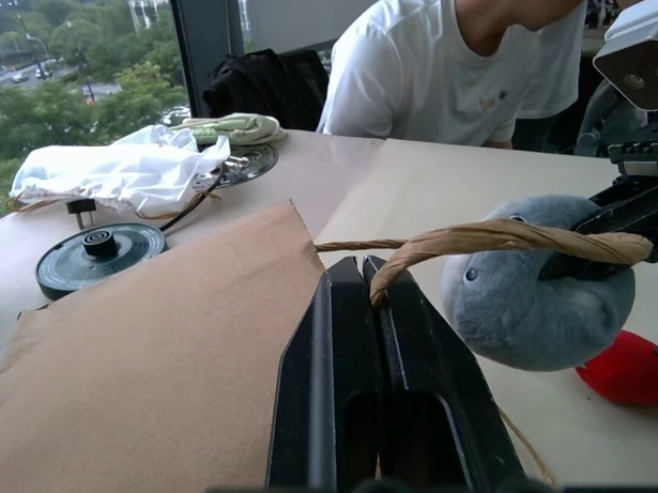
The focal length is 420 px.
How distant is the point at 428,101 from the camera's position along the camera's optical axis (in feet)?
2.66

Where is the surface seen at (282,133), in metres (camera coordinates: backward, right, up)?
(-0.725, -0.080, 0.195)

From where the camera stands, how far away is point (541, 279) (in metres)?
0.14

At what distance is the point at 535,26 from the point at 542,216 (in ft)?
2.27

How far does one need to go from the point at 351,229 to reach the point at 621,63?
306mm

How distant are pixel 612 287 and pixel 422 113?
0.74 meters

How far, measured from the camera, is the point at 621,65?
16.3 cm

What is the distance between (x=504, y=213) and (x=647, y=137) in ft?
0.26

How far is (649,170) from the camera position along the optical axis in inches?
6.70

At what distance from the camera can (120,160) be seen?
0.50 m

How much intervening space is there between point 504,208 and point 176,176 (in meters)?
0.42

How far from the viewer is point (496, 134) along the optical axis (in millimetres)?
870

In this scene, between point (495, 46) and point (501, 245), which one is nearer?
point (501, 245)

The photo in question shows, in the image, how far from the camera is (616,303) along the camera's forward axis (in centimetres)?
14.3

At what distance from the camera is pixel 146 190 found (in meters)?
0.47

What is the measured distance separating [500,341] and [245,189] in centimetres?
44.4

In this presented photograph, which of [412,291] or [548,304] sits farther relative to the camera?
[548,304]

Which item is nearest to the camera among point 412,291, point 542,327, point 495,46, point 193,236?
point 412,291

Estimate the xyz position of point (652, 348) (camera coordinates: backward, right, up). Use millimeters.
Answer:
(-246, 191, -60)

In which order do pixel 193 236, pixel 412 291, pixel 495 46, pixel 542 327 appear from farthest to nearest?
pixel 495 46, pixel 193 236, pixel 542 327, pixel 412 291

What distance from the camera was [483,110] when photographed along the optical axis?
82.5 cm

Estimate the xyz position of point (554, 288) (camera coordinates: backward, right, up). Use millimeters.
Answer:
(-142, 77, -14)

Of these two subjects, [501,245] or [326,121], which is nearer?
[501,245]
